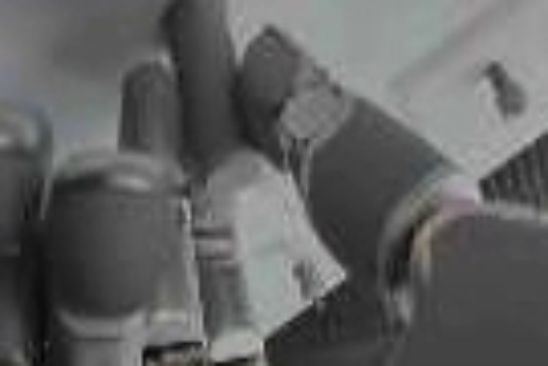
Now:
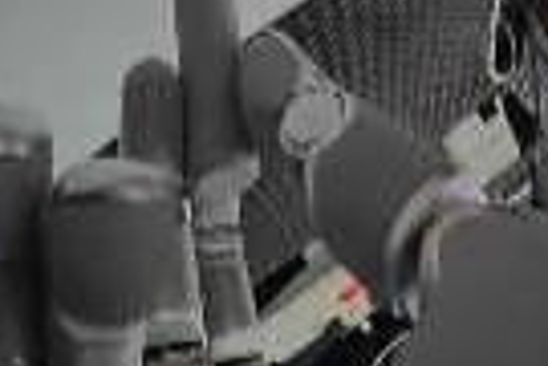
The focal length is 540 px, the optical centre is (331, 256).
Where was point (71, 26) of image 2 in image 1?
[474, 127]
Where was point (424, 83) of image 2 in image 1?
out of view
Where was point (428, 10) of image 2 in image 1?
out of view
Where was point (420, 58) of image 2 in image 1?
out of view
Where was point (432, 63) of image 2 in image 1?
out of view
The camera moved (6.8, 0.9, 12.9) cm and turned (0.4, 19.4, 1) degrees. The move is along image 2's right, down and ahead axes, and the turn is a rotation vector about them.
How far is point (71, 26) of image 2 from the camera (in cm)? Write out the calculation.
In image 1: (474, 127)
Lens distortion: too large to triangulate
Depth by eye ≈ 16.9 cm
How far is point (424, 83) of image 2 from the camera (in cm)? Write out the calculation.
In image 1: out of view, so can't triangulate
Depth by eye ≈ 44.0 cm
